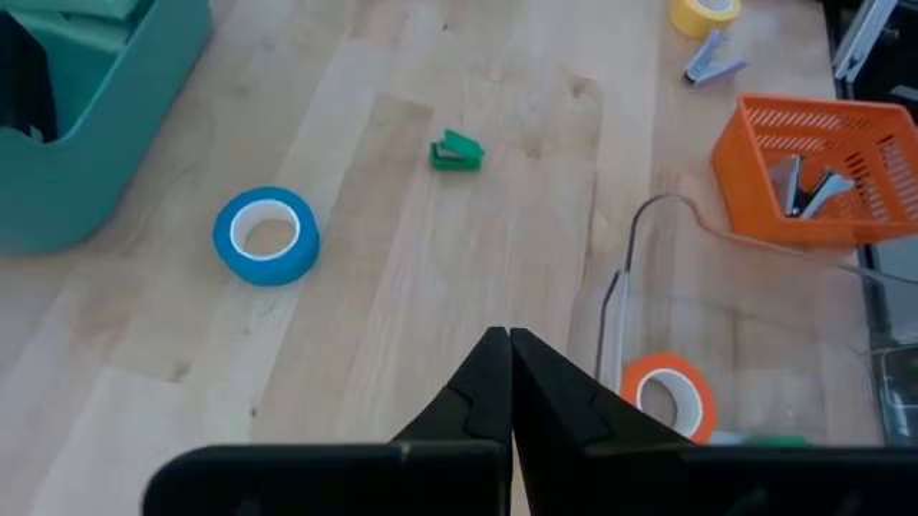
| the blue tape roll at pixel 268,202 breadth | 6.0 cm |
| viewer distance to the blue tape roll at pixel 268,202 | 30.3 cm |
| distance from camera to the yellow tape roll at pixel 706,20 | 44.2 cm |
